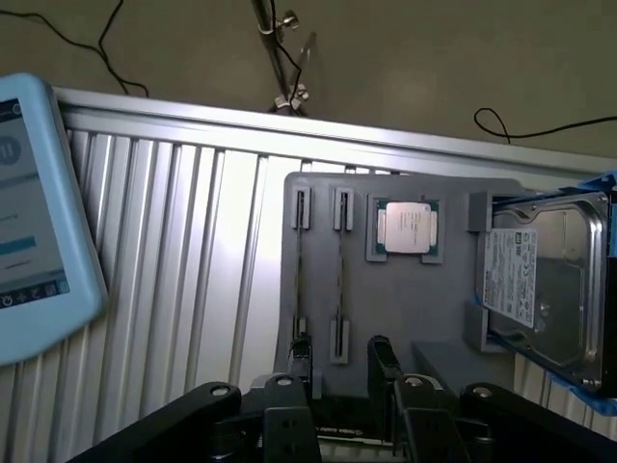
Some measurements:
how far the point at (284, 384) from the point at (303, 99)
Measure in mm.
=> 777 mm.
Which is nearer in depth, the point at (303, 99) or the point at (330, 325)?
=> The point at (330, 325).
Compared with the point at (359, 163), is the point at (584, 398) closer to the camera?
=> Yes.
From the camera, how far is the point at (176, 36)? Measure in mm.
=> 1172 mm.
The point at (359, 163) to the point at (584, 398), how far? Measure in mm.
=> 228 mm.
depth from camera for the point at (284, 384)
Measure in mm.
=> 105 mm.
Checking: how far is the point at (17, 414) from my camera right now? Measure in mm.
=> 348 mm.
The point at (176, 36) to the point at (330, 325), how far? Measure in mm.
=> 1178 mm.
